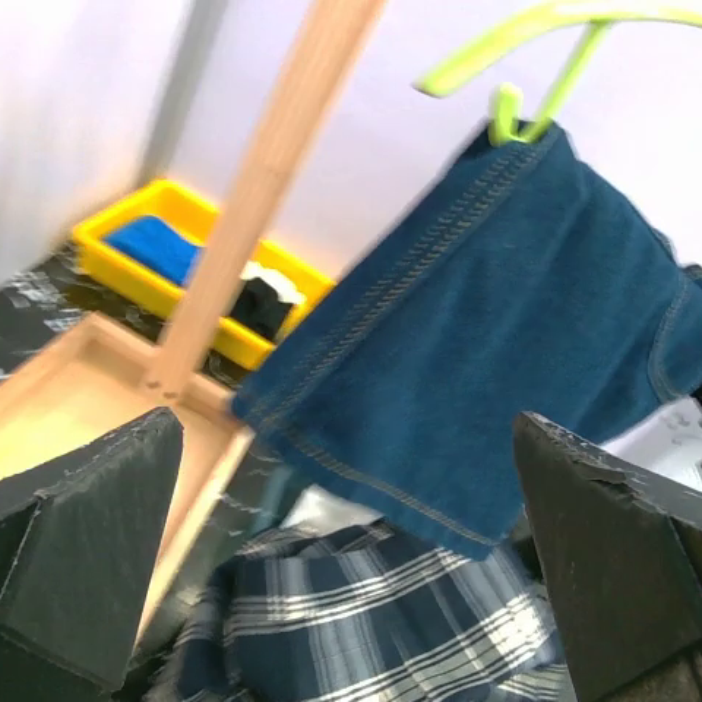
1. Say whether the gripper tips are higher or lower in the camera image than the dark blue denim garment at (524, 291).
In the camera image, the gripper tips appear lower than the dark blue denim garment at (524, 291).
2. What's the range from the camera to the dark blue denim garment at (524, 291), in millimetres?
Seen from the camera, the dark blue denim garment lies at a depth of 245 mm.
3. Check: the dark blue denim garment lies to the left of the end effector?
no
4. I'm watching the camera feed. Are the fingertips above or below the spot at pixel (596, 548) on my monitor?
In the photo, the fingertips are above the spot at pixel (596, 548).
